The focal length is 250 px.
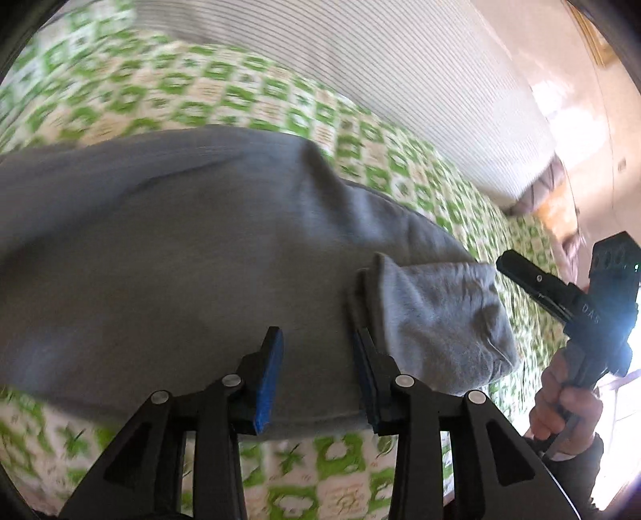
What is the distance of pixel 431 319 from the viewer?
17.7 centimetres

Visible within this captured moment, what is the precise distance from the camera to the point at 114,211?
111 mm

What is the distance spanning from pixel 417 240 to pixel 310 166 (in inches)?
4.82

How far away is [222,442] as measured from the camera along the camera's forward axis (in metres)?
0.05

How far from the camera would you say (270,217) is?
16.5cm

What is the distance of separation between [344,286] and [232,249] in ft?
0.26

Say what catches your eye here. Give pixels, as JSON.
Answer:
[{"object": "bed", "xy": [329, 480]}]

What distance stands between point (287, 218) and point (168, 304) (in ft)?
0.33

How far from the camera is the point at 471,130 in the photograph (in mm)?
396

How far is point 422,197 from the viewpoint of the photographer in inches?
12.27

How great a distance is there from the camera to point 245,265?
0.14m

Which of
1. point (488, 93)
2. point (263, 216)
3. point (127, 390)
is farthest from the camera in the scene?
point (488, 93)

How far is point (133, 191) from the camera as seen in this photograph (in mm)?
119

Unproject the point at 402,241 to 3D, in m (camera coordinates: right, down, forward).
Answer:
(0.076, -0.024, 0.214)

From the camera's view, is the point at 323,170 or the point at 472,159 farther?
the point at 472,159

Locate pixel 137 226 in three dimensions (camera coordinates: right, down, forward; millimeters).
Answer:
(-113, -26, 118)

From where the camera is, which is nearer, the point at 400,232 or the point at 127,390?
the point at 127,390

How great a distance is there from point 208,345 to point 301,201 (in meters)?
0.12
